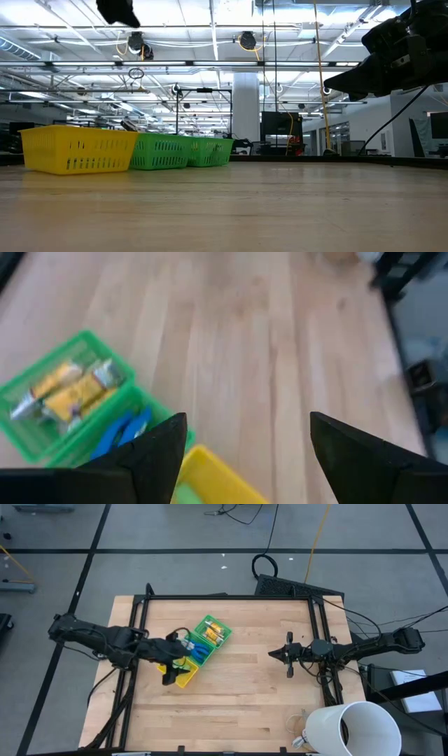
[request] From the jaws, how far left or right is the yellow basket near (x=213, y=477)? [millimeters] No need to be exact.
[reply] left: 27 millimetres
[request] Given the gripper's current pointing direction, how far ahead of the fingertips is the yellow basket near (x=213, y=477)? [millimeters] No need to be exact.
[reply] 135 millimetres
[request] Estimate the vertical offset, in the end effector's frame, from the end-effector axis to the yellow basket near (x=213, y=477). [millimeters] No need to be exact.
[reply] down: 163 millimetres
